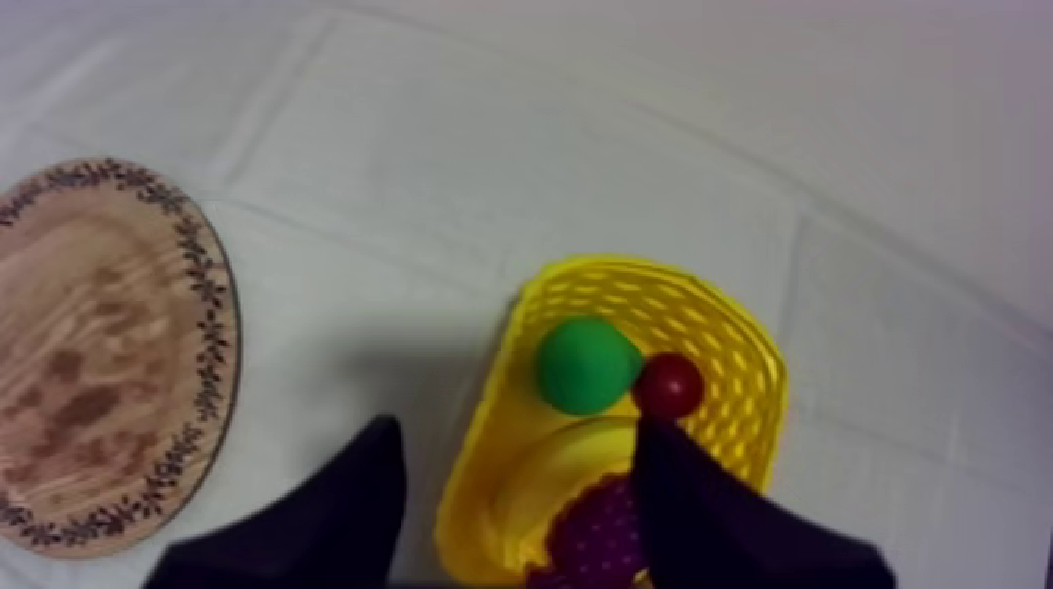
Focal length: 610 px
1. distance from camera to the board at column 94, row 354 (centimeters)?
34.9 centimeters
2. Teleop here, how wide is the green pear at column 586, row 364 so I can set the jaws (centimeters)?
6.4 centimeters
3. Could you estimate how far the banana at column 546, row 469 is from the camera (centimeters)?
39.1 centimeters
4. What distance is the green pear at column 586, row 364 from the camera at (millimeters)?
370 millimeters
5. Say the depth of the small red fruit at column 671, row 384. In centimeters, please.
39.4 centimeters
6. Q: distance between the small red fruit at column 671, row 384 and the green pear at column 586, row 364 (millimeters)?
65 millimeters
